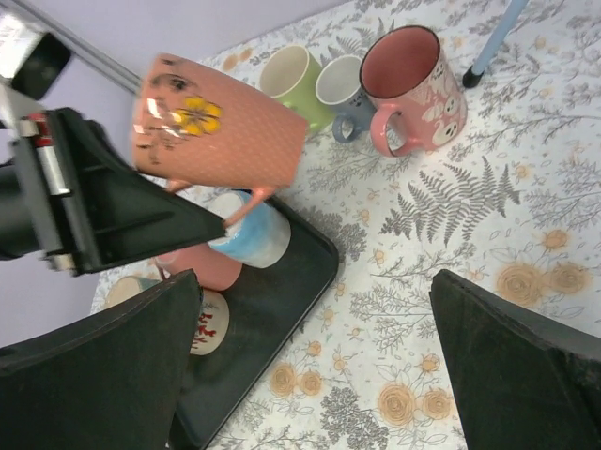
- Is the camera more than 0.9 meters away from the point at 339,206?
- nope
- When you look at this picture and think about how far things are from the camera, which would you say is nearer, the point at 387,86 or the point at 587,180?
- the point at 587,180
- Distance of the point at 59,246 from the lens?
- 0.239 meters
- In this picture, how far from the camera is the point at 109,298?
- 0.508 meters
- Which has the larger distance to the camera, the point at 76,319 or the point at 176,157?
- the point at 76,319
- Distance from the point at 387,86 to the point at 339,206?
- 0.161 meters
